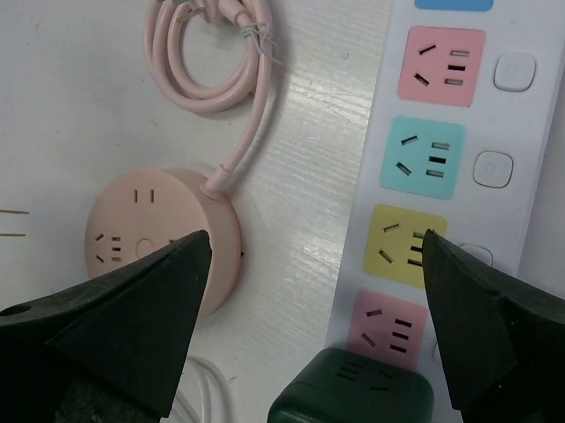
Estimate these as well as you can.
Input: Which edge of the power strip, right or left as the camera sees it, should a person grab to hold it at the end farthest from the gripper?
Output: right
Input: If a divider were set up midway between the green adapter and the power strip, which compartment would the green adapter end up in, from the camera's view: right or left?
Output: left
